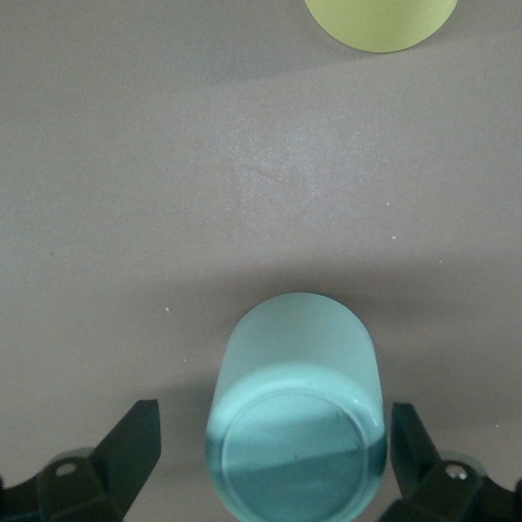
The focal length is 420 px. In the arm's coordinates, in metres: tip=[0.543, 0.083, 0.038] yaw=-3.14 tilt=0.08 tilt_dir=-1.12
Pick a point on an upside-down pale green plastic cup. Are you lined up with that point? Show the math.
Upside-down pale green plastic cup: at (295, 420)
Where the gripper would land: (279, 415)
Gap right in the picture ≈ 0.009 m
Gap up in the picture ≈ 0.017 m
Picture right, in the arm's axes = (cos(yaw), sin(yaw)) = (cos(-3.14), sin(-3.14)) = (-1.000, -0.002)
Picture up, in the arm's axes = (-sin(yaw), cos(yaw)) = (0.002, -1.000)
Move = gap right × picture right + gap up × picture up = 0.009 × (-1.000, -0.002) + 0.017 × (0.002, -1.000) = (-0.009, -0.017) m
Goal = tip + move = (0.543, 0.083) + (-0.009, -0.017) = (0.534, 0.066) m
Length of the move = √((-0.009)² + (-0.017)²) = 0.019 m
Lined up (within 0.02 m)? 0.019 < 0.02, so yes
